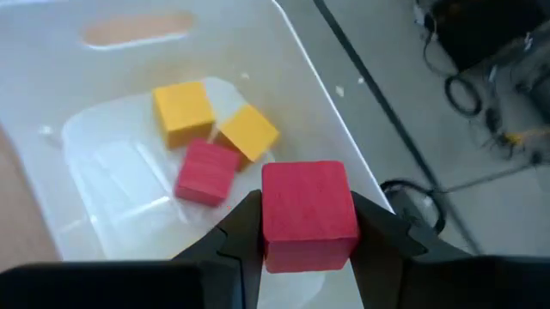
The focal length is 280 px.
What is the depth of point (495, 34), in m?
1.663
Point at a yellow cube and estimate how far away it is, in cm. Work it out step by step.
Pixel: (184, 111)
Edges: (158, 120), (209, 105)
Apparent span = √((209 − 158)² + (120 − 105)²) = 53 px
Real span ≈ 3.1 cm
Distance from the camera = focal length × real span / apparent span = 280 × 3.1 / 53 = 16.4 cm
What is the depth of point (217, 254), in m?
0.061
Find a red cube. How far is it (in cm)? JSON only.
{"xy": [308, 209], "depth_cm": 8.5}
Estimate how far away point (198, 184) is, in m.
0.154
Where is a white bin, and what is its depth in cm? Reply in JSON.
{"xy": [71, 81], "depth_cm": 14.9}
